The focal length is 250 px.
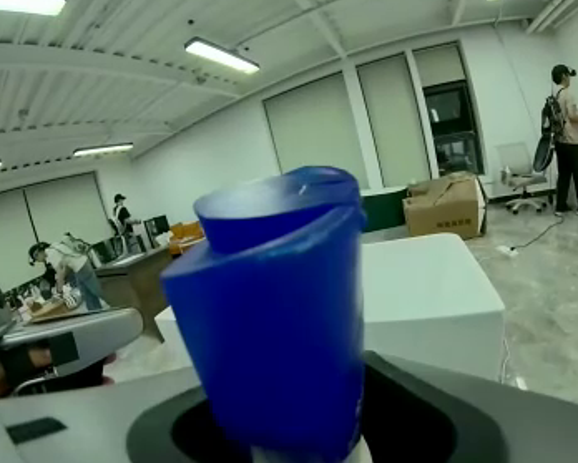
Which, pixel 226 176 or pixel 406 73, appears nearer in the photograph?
pixel 406 73

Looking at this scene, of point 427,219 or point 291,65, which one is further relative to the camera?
point 291,65

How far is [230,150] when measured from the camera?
4.838 meters

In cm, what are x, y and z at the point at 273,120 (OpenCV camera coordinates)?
(-31.5, -202.3, 440.9)

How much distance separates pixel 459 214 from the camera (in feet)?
7.031

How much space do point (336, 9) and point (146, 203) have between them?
6226 millimetres

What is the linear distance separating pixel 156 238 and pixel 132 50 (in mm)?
4458

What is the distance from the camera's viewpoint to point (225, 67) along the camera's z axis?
130.30 inches

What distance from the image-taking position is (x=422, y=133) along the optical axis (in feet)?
11.102

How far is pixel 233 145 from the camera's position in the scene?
4.770m

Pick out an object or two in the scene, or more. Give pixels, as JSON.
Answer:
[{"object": "bottle", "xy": [278, 316]}]

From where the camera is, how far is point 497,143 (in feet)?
9.173

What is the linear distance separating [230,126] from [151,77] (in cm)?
215.6

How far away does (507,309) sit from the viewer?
1126 millimetres

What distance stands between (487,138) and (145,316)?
15.184ft

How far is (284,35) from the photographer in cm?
281.6

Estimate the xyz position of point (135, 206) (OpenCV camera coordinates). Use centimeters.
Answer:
(-404.7, -66.1, 622.6)

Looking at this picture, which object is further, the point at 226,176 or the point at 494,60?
the point at 226,176
